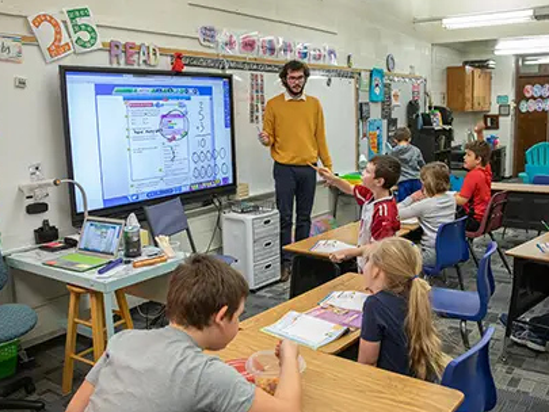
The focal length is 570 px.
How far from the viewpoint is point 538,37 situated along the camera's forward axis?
8126mm

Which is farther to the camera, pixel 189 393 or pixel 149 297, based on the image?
pixel 149 297

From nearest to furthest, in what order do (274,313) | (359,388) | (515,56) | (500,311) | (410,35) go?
(359,388), (274,313), (500,311), (410,35), (515,56)

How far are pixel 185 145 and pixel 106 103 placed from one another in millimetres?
782

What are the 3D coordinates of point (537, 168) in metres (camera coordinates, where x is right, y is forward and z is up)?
(3.54, 7.57, 0.50)

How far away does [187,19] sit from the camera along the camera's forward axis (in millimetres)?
4471

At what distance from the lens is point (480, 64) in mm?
9870

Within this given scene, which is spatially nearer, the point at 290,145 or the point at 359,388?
the point at 359,388

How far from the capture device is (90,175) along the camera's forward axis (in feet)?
12.3

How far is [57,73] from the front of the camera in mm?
3605

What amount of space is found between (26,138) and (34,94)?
281 mm

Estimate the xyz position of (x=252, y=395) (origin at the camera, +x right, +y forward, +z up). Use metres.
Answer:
(-0.05, 1.36, -0.45)

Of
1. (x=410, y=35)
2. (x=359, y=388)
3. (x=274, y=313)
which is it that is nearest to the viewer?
(x=359, y=388)

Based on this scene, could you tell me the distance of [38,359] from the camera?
3595 mm

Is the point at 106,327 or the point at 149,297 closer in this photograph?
the point at 106,327

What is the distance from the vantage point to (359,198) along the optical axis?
3897 millimetres

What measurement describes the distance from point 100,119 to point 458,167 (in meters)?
6.43

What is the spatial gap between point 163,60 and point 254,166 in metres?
1.40

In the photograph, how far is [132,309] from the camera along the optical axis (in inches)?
171

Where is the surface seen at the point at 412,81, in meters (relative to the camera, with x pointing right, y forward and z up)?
(2.02, 8.24, 1.81)

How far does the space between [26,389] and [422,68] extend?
7.27 metres

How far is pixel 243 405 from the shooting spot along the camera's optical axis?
1.34 metres

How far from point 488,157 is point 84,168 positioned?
3.71 metres
